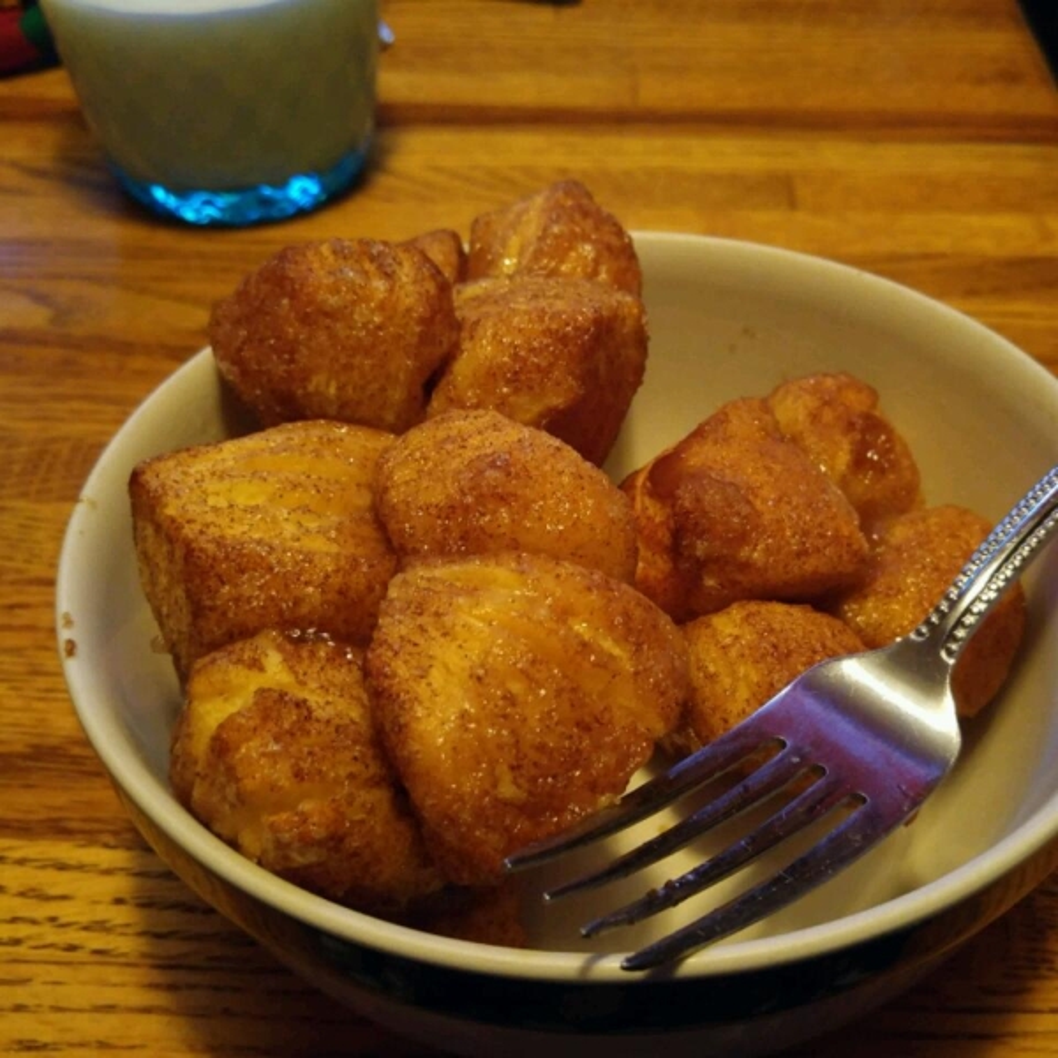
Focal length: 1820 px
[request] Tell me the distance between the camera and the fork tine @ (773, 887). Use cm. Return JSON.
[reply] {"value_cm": 25.8}
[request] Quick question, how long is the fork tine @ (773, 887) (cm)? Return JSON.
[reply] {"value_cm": 4.5}
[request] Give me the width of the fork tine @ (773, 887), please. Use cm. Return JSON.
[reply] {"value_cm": 0.4}
